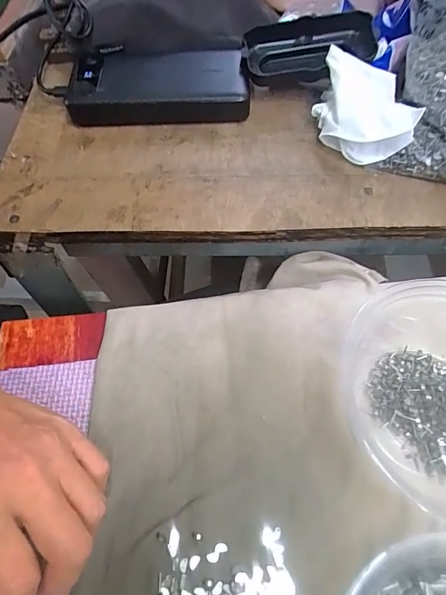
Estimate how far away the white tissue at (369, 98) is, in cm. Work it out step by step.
Endpoints: (326, 62), (425, 109)
Real span: about 8.6 cm
Apparent span = sqrt((425 - 326)^2 + (109 - 62)^2) = 110 px
Focal length: about 400 px
Distance from the camera = focal length * real span / apparent span = 400 * 8.6 / 110 = 31.3 cm
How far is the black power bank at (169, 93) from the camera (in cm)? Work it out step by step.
Endpoints: (67, 90), (249, 85)
Real span: about 16.0 cm
Apparent span = sqrt((249 - 67)^2 + (90 - 85)^2) = 182 px
Distance from the camera = focal length * real span / apparent span = 400 * 16.0 / 182 = 35.2 cm
